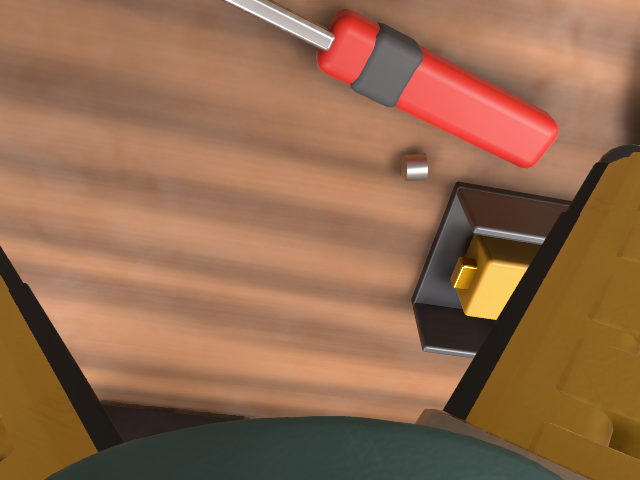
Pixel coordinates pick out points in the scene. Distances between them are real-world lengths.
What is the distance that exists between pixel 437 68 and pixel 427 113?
2.4 centimetres

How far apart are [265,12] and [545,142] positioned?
0.17 metres

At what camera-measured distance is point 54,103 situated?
12.72 inches

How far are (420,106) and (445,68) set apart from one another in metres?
0.02

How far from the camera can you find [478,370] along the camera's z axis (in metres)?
0.07

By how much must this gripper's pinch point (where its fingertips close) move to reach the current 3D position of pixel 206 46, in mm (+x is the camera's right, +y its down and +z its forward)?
(-57, -106, 188)

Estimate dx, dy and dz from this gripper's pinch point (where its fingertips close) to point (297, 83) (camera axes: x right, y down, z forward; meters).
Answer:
(-0.008, -0.090, 0.201)

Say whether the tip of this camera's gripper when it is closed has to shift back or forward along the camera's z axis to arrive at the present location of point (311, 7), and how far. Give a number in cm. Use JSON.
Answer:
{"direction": "forward", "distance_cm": 17.8}

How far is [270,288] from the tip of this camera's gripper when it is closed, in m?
0.29

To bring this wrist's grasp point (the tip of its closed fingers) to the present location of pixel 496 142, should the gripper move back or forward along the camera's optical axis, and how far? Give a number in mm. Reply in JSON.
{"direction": "forward", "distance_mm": 195}

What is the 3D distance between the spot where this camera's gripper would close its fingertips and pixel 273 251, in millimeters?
268

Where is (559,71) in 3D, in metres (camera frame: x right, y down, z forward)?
(0.133, -0.094, 0.318)

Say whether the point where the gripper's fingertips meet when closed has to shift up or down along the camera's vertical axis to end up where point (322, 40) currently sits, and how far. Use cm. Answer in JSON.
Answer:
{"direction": "up", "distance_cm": 10.1}

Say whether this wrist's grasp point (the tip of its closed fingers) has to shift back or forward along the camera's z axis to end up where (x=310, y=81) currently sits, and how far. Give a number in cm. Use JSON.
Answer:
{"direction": "forward", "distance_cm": 20.0}

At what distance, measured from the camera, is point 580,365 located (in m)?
0.07

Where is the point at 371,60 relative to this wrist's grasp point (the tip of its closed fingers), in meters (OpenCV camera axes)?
(0.030, -0.092, 0.167)

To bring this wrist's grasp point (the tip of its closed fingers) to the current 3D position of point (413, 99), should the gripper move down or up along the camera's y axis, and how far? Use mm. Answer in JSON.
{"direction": "up", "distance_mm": 76}

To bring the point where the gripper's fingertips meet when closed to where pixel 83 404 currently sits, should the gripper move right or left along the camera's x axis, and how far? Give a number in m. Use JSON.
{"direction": "left", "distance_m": 0.027}

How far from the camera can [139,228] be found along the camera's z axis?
14.67 inches

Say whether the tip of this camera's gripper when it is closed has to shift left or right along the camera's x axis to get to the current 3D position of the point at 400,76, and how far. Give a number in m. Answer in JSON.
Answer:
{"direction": "right", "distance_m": 0.045}
